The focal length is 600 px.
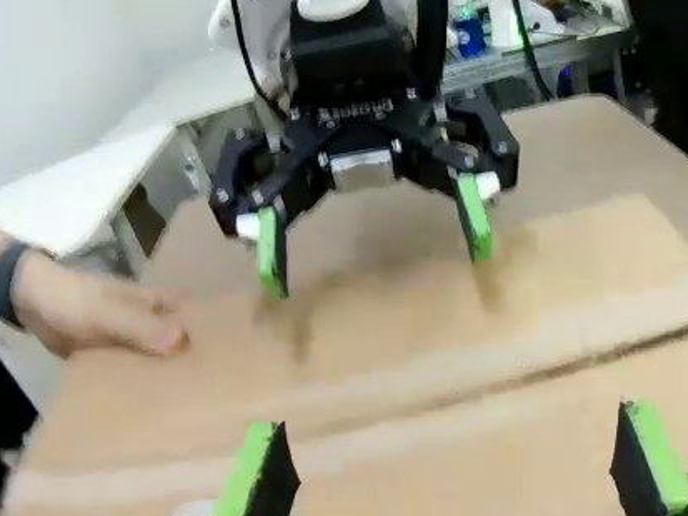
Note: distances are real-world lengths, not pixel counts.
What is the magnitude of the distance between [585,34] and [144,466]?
1.61m

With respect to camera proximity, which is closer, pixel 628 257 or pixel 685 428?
pixel 685 428

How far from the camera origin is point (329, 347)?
27.2 cm

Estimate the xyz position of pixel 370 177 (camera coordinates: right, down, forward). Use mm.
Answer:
(12, -39, 288)

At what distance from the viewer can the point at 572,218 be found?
29.9cm

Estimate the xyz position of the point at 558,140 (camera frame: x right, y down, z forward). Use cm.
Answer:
(23.9, -13.4, 63.7)

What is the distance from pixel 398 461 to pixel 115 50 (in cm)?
295.2

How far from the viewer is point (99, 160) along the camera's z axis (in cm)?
123.3

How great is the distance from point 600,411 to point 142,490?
0.18 meters

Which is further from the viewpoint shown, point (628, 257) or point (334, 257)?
point (334, 257)

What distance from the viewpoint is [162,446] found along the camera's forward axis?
24.6 centimetres

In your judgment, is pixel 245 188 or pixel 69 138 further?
pixel 69 138

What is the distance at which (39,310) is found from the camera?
0.33 meters

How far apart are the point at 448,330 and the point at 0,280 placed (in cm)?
27.6

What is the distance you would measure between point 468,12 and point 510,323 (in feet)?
5.25

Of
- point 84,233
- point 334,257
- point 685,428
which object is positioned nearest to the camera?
point 685,428

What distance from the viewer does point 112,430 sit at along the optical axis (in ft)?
0.87

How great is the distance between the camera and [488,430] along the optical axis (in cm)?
20.5

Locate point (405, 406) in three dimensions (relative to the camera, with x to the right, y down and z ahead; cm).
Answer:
(2.3, 5.8, 22.7)

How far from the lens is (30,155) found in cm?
200.2

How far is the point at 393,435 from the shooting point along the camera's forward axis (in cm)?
21.7

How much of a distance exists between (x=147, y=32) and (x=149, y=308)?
2.96 meters

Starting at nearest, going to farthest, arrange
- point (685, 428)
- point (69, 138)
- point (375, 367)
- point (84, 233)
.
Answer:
point (685, 428), point (375, 367), point (84, 233), point (69, 138)
